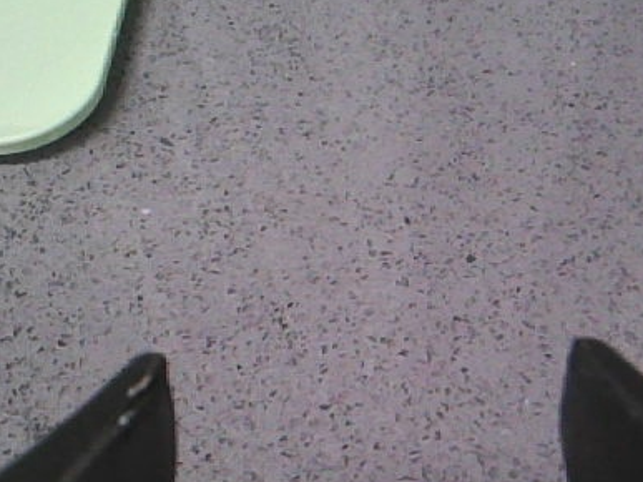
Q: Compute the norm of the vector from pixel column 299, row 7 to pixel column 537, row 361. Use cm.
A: 19.2
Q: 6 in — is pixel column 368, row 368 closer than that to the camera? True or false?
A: False
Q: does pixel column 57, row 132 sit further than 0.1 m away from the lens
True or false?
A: True
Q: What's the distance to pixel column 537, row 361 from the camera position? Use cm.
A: 25.9
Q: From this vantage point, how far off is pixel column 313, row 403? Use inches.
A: 10.0
